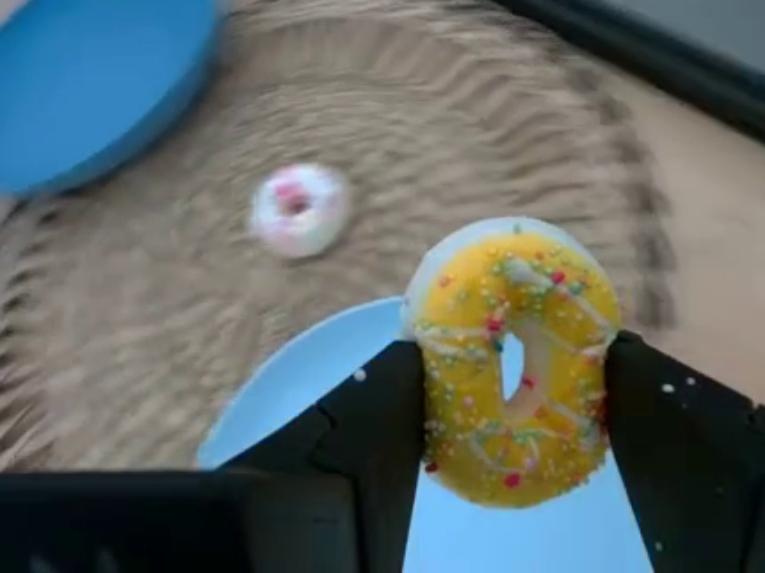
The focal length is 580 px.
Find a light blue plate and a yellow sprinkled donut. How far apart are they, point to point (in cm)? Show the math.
Light blue plate: at (575, 534), depth ≈ 19.9 cm
Yellow sprinkled donut: at (509, 278), depth ≈ 9.7 cm
Difference across the image ≈ 9.8 cm
Depth difference = 19.9 - 9.7 = 10.2 cm
Total distance = √(difference across the image² + depth difference²) = √(9.8² + 10.2²) = 14.1 cm
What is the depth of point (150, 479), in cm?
3.5
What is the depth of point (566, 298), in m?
0.098
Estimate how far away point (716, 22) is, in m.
0.288
